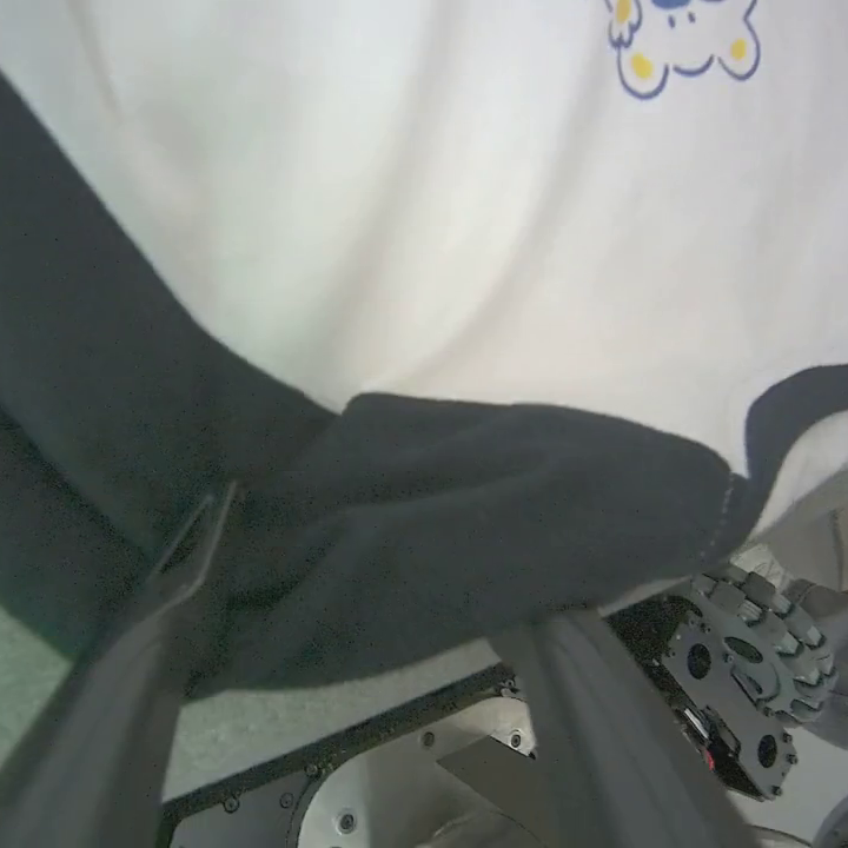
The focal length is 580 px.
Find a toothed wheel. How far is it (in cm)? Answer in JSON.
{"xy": [780, 657], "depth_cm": 38.5}
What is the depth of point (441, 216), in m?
0.114
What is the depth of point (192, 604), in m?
0.077
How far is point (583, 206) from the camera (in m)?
0.128
